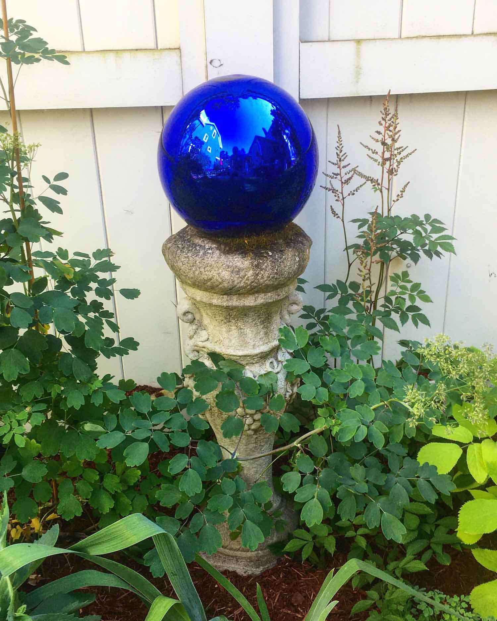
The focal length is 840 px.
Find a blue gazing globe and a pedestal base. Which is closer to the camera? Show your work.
Blue gazing globe: pixel (237, 157), depth ≈ 128.7 cm
Pedestal base: pixel (248, 556), depth ≈ 160.6 cm
Depths: 128.7 < 160.6
Closer to the camera: blue gazing globe
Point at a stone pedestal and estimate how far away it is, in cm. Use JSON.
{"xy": [242, 335], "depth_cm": 145.5}
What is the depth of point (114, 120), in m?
1.722
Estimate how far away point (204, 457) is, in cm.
136.4
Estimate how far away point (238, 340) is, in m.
1.458
